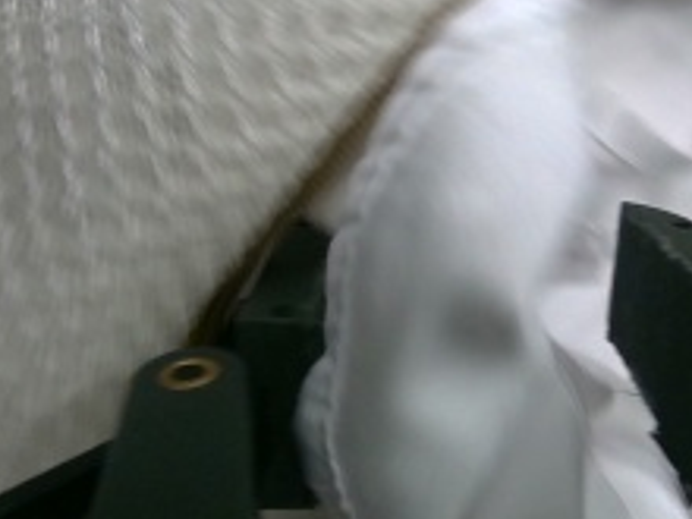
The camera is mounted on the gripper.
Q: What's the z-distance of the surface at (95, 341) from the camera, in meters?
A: ~0.119m
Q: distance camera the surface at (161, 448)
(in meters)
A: ~0.063m
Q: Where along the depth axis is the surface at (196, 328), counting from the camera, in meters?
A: ~0.106m
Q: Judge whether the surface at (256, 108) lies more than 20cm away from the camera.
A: no
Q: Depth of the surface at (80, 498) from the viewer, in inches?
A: ~2.8in
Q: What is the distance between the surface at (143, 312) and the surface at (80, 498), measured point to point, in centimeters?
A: ~5.0cm
